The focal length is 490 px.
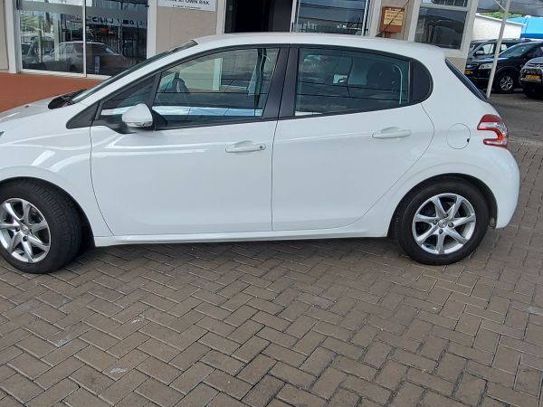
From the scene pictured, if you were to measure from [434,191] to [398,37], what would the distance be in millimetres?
5088

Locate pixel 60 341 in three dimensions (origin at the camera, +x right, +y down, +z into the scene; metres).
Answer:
(-1.19, 0.77, 2.81)

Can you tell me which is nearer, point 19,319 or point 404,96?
point 19,319

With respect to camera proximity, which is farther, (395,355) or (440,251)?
(440,251)

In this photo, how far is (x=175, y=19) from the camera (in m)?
7.54

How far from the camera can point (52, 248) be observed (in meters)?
3.38

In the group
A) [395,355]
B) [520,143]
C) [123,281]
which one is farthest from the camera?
[520,143]

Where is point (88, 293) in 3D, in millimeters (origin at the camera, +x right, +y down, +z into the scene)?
(-1211, 594, 3297)

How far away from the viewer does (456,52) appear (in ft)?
26.3

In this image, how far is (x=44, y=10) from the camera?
7635 mm

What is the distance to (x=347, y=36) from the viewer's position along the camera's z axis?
12.0ft

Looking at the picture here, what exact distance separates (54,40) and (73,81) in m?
0.76

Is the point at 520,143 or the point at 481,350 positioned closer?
the point at 481,350

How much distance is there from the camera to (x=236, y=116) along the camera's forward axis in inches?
132

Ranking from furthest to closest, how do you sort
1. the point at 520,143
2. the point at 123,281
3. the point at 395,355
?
the point at 520,143 → the point at 123,281 → the point at 395,355

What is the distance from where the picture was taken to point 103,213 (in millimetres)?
3365

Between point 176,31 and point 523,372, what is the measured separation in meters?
6.70

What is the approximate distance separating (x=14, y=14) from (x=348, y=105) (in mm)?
6368

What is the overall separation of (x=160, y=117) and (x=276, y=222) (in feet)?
3.55

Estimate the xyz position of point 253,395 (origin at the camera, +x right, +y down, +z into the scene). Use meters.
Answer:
(-0.09, 0.94, 2.46)

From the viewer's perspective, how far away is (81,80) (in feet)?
25.4

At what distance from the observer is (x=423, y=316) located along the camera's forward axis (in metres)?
3.20

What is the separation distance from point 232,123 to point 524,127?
9.26m
